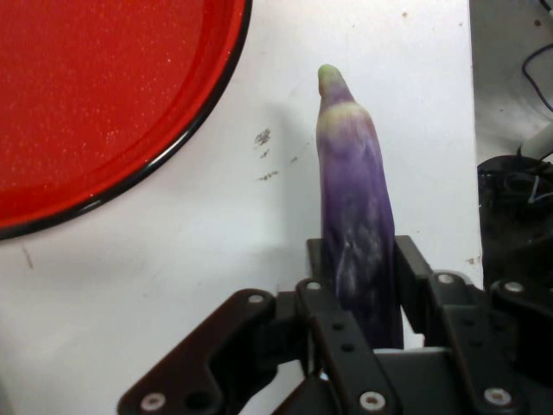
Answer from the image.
Prompt: how far away is the spot at pixel (235, 309) from the camera in this shot
I need it in centimeters. Round it. Digits only.
Response: 14

Prompt: For this image, determine the depth of the spot at pixel (124, 359). I need it in centimeters. Round it. Digits only.
Response: 23

Prompt: Find the real distance, not the image one, between the spot at pixel (394, 88) and the spot at pixel (285, 276). I need it in centimeters. Round it. Digits only.
Response: 12

Prompt: Can you tell how far the spot at pixel (285, 276) is from the camera? I need it in centimeters. Round it. Digits only.
Response: 24

